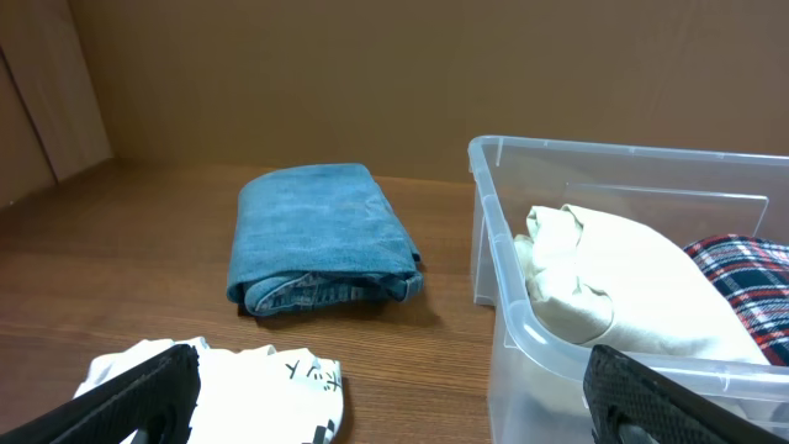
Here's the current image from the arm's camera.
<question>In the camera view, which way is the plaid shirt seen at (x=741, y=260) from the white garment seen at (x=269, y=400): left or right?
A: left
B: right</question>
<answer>B: right</answer>
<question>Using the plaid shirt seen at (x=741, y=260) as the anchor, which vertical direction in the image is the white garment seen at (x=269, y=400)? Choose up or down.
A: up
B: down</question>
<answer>B: down</answer>
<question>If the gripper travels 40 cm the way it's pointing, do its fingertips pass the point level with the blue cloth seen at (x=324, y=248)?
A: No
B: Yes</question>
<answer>B: Yes</answer>
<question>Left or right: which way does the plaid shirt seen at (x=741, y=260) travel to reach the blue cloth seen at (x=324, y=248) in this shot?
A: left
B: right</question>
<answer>A: left</answer>
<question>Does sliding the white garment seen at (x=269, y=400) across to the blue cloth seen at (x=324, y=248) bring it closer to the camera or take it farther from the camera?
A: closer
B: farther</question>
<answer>B: farther</answer>
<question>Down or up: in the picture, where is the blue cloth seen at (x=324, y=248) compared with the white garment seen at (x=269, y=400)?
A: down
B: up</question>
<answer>B: up</answer>
